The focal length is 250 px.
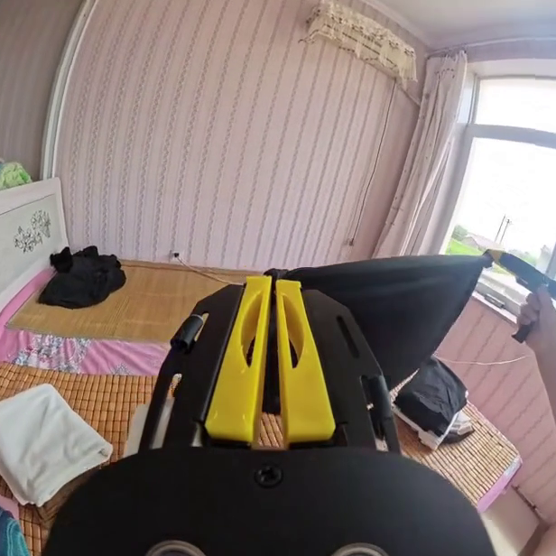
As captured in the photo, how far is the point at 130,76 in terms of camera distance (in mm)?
1206

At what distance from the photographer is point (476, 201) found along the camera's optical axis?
177.1cm

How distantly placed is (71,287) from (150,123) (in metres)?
1.182

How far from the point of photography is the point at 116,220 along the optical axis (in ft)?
5.345

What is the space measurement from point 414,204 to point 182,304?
6.699ft

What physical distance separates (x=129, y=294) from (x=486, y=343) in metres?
2.361

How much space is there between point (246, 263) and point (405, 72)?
7.190 feet

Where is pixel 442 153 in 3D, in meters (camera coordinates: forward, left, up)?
(1.763, -1.426, 1.069)

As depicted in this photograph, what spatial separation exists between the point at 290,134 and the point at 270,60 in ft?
1.967

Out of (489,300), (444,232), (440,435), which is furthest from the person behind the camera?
(444,232)

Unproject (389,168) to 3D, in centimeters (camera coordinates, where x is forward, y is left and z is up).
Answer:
(215.7, -106.7, 104.6)

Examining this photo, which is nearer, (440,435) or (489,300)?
(440,435)

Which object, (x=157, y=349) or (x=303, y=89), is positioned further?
(x=303, y=89)

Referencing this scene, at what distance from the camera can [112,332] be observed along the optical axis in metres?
0.994

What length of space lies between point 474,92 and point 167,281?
309.9 centimetres

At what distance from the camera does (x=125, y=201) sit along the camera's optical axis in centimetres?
159.9

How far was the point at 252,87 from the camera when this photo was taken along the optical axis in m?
1.513

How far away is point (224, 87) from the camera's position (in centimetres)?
145.7

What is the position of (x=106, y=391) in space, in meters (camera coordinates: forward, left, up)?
(0.715, 0.598, -0.397)

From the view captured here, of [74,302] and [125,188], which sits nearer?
[74,302]

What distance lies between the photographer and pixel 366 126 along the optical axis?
190.1cm

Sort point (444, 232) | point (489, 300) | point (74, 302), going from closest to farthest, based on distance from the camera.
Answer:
point (74, 302) < point (489, 300) < point (444, 232)

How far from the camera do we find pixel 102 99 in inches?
47.72
